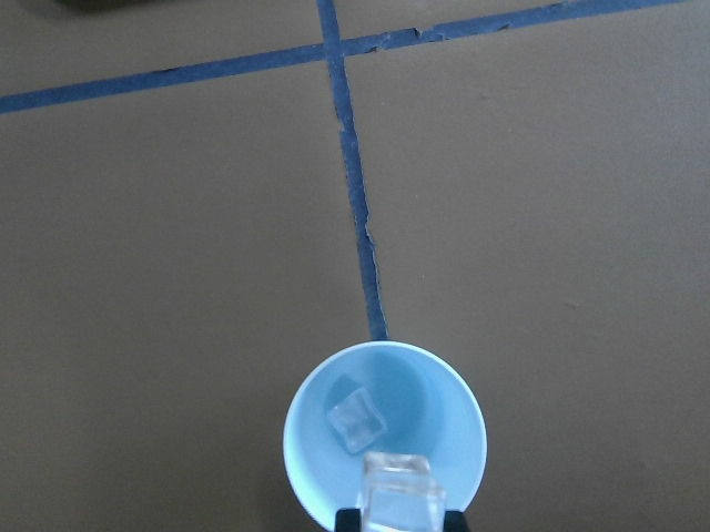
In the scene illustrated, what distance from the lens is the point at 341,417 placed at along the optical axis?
0.265 metres

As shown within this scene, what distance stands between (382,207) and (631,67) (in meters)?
0.161

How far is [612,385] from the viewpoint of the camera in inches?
10.85

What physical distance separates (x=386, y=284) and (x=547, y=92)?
0.140m

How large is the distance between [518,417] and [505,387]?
0.057ft

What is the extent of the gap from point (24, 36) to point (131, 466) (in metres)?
0.249

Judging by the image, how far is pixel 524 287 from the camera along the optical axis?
0.279 m

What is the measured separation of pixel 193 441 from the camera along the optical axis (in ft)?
0.905

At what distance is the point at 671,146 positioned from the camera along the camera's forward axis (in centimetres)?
28.4

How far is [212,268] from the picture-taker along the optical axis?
0.925 ft

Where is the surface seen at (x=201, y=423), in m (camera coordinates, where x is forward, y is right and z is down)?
(0.277, -0.084, 0.086)

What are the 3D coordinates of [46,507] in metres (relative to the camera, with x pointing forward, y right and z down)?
(0.274, -0.167, 0.131)

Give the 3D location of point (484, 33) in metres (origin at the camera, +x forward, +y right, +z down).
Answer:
(0.289, 0.072, -0.130)

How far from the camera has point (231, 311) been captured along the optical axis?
280mm

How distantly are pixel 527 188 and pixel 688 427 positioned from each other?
0.154 meters

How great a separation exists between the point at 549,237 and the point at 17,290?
29.5cm

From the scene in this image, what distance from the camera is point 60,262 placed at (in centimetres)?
28.3

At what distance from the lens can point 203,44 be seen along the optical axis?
0.290m
